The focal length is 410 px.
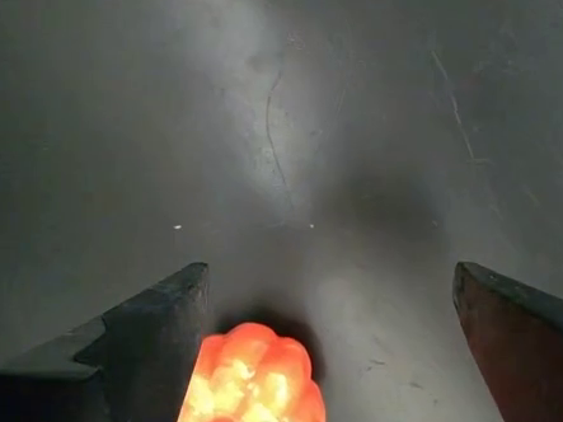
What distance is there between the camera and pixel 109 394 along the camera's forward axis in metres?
0.062

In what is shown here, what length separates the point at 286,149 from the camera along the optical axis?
236 millimetres

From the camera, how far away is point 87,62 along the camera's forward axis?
257 millimetres

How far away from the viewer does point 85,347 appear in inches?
2.54

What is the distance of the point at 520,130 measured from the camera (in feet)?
0.698

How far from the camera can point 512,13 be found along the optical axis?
21.1 centimetres

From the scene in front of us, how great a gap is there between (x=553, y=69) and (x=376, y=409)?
210 millimetres

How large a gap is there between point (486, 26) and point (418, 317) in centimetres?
16.1

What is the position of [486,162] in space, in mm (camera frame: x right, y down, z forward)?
(110, -26, 217)

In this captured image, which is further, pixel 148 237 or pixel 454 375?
pixel 148 237

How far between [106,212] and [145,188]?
30 mm

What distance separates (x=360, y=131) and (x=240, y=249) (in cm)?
9.6

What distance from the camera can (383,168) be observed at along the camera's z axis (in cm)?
22.7

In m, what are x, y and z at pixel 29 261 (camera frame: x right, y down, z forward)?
(-0.160, 0.032, 0.271)

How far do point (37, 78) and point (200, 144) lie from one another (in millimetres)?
114

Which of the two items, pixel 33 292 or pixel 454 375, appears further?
pixel 33 292

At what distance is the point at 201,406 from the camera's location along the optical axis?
195 millimetres

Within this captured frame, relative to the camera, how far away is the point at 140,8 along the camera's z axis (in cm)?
24.9

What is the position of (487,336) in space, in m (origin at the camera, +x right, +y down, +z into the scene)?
(0.046, 0.028, 0.089)

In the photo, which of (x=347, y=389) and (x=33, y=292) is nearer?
(x=347, y=389)

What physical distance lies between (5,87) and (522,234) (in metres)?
0.321
